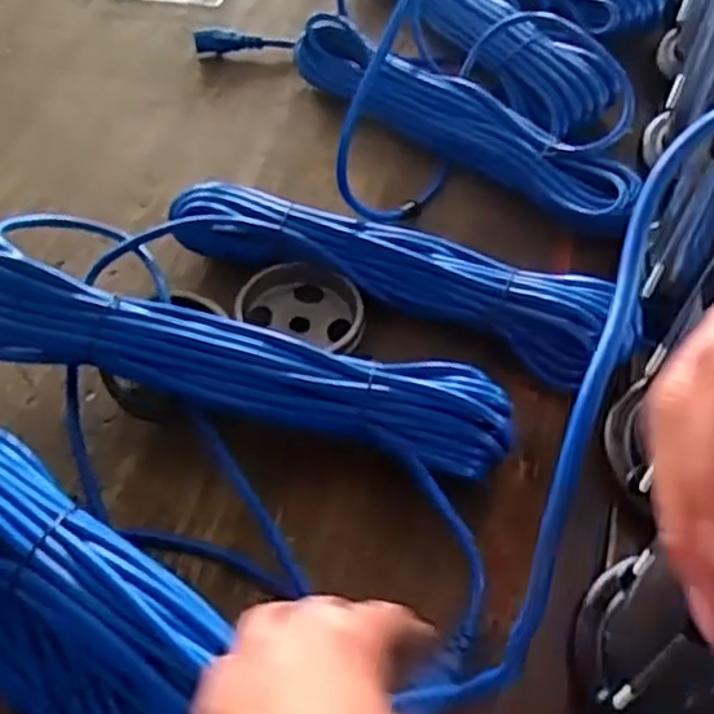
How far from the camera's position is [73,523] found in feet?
1.513

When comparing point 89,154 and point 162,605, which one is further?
point 89,154

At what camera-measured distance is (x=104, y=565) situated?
1.479 feet

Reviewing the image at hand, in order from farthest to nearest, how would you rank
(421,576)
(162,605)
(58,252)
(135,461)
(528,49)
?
(528,49) > (58,252) > (135,461) > (421,576) > (162,605)

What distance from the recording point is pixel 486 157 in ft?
2.325

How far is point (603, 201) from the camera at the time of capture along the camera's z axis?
0.655 m

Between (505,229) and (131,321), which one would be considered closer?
(131,321)

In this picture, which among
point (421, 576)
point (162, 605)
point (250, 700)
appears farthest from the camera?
point (421, 576)

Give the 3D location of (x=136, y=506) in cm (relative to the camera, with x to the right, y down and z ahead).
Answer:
(-13.9, 9.4, 55.5)

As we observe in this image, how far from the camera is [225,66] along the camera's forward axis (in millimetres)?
819

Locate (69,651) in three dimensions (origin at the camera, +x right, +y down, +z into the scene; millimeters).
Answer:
(-146, 149, 454)

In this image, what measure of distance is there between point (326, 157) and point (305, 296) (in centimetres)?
17.2

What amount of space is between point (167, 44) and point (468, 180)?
364 mm

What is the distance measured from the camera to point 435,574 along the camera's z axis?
50.5 centimetres

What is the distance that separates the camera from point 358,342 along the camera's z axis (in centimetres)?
59.9

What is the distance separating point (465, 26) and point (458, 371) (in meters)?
0.427

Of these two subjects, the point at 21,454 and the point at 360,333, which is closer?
the point at 21,454

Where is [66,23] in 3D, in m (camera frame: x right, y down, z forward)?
(-0.291, -0.334, 0.851)

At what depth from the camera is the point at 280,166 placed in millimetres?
738

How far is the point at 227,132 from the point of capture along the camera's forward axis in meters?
0.758

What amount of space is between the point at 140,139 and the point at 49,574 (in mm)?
405

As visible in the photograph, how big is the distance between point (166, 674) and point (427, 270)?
31.3 centimetres

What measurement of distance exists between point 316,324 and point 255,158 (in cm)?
20.4
